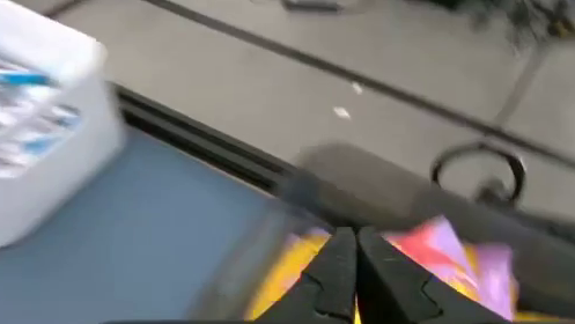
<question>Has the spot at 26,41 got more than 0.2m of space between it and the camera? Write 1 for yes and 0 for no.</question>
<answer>1</answer>
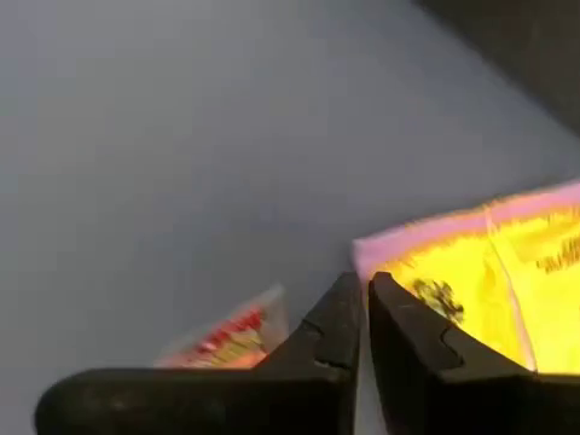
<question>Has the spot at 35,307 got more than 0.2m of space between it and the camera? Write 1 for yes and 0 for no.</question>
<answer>0</answer>
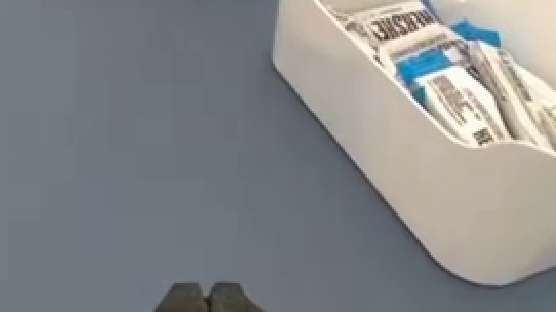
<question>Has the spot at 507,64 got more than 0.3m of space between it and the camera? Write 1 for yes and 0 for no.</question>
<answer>1</answer>
